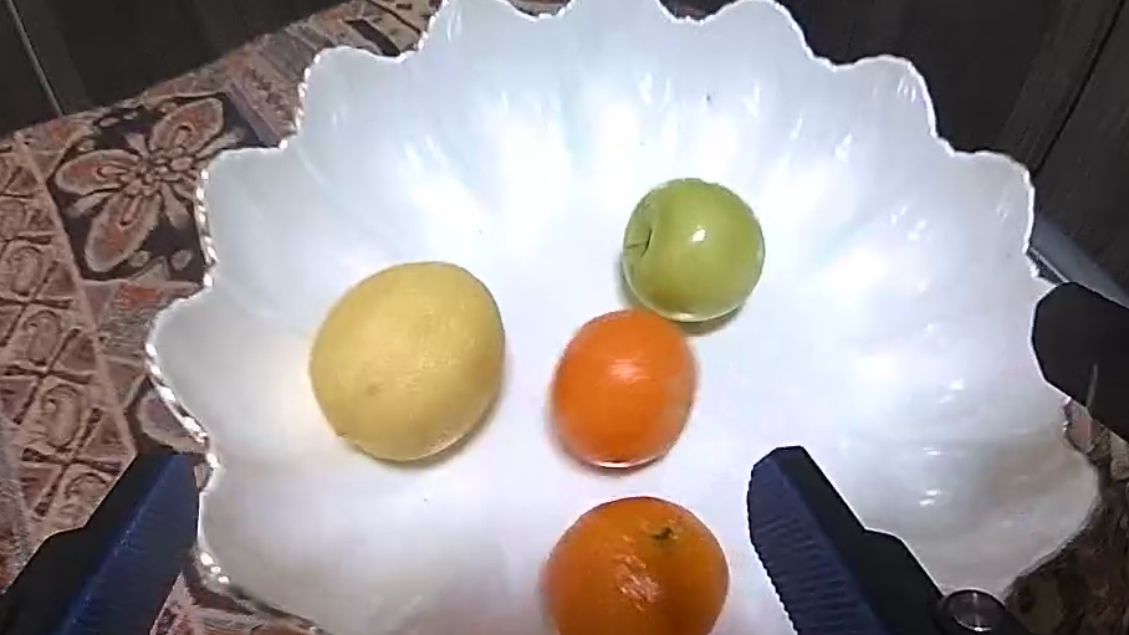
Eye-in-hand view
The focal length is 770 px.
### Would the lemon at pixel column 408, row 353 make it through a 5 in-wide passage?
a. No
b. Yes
b. Yes

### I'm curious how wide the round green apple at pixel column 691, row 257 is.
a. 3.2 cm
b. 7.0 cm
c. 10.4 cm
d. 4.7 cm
d. 4.7 cm

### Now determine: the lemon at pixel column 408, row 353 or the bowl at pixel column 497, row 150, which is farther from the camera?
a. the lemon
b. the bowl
b. the bowl

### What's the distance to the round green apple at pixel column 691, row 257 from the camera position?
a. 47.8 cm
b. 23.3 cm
b. 23.3 cm

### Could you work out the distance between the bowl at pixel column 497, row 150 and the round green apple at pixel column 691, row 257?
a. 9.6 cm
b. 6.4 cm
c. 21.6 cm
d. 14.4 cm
a. 9.6 cm

